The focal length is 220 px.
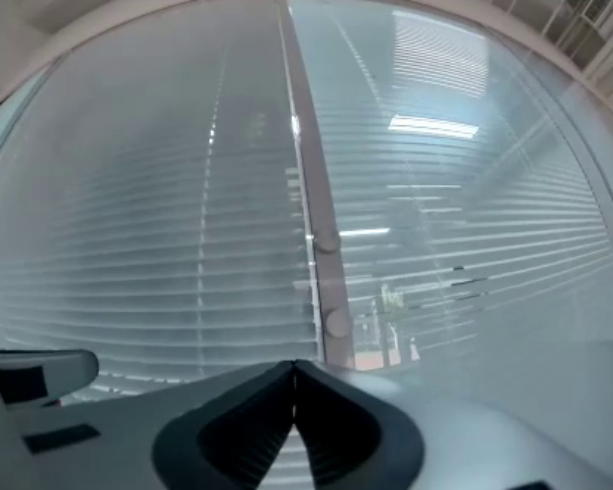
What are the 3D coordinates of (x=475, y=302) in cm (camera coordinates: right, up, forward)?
(23.4, -7.6, 26.3)

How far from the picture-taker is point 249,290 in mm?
253

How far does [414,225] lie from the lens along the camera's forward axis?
294 mm

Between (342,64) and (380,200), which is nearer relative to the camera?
(380,200)

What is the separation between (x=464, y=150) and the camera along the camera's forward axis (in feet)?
1.183

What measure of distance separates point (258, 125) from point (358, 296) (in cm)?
30.8

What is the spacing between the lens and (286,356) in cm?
23.1

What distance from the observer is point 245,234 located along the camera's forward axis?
0.907ft

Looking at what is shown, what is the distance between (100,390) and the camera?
0.615 ft

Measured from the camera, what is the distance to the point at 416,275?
0.270 m

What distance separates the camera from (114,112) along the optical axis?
1.192 feet

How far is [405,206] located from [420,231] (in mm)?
41

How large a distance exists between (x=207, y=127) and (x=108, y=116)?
0.290 meters

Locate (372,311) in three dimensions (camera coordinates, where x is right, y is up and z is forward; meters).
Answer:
(0.078, -0.077, 0.251)

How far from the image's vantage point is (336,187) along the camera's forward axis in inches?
12.10

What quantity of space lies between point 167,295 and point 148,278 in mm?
38

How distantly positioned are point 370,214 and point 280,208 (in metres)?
0.121

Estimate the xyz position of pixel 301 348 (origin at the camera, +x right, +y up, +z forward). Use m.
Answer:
(-0.005, -0.116, 0.235)

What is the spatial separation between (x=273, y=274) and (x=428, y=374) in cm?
22.6

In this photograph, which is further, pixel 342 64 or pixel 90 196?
pixel 342 64

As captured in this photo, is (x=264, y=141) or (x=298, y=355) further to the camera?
(x=264, y=141)
